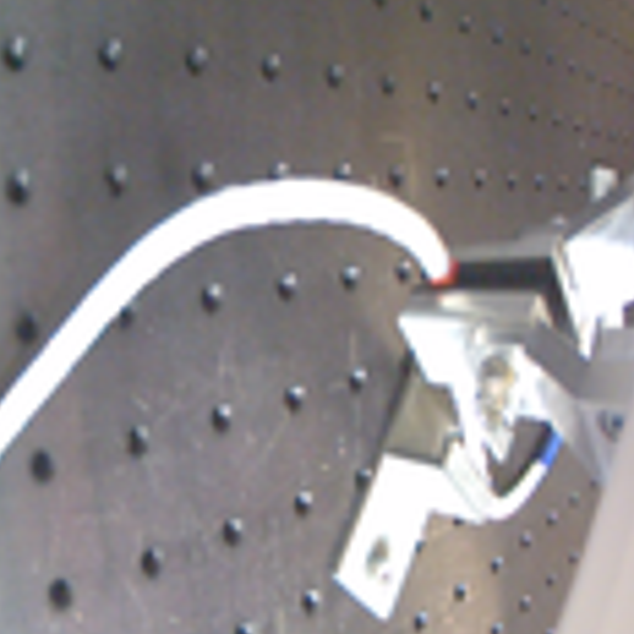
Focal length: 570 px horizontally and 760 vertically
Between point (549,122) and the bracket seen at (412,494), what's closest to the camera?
the bracket seen at (412,494)
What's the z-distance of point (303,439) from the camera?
17.1 cm
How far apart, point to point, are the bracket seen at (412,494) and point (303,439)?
4.9 cm
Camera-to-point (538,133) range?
26.0 cm
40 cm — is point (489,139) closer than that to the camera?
yep
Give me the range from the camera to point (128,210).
13.8 cm
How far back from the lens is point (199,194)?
15.1 cm
